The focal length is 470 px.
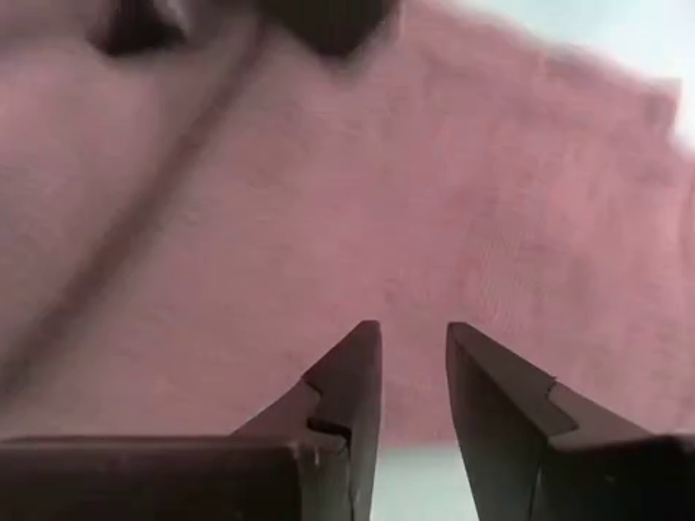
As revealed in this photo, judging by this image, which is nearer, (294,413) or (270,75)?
(294,413)

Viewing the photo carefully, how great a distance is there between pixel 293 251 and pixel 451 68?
5.37 inches

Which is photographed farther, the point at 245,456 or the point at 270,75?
the point at 270,75

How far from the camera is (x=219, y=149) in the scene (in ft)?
0.686

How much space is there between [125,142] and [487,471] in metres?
0.192

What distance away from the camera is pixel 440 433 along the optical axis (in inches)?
7.24

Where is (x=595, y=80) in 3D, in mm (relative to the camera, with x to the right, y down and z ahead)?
(146, -106, 267)

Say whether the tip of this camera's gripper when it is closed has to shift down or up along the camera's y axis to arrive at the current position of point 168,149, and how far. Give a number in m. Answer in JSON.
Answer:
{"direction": "up", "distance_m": 0.067}

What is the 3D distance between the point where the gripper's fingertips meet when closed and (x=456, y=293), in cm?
10.3

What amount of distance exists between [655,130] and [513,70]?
0.299 ft

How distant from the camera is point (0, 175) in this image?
187mm

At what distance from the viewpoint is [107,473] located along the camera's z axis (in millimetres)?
35

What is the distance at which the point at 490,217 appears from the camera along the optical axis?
8.75 inches

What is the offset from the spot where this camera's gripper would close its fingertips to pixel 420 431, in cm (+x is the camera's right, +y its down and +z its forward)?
(1.4, 4.9, 7.4)

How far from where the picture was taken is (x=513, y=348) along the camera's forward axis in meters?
0.202

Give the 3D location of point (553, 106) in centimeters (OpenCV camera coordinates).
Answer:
(11.4, -8.5, 25.4)

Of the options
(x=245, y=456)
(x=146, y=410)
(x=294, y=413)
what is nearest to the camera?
(x=245, y=456)

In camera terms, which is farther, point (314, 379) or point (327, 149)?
point (327, 149)

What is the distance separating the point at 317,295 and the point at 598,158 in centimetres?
17.3

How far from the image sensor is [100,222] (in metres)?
0.189

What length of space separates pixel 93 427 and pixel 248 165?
118mm

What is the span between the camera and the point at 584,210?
23.4cm

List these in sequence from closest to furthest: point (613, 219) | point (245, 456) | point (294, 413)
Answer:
point (245, 456) → point (294, 413) → point (613, 219)

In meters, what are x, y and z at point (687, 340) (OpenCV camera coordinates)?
(0.165, 0.039, 0.218)

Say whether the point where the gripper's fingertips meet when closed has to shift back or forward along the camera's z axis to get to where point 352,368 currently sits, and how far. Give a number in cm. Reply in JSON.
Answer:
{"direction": "back", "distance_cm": 3.0}

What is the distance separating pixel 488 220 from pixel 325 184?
0.080 metres

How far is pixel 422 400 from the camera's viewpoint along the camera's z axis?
187 mm
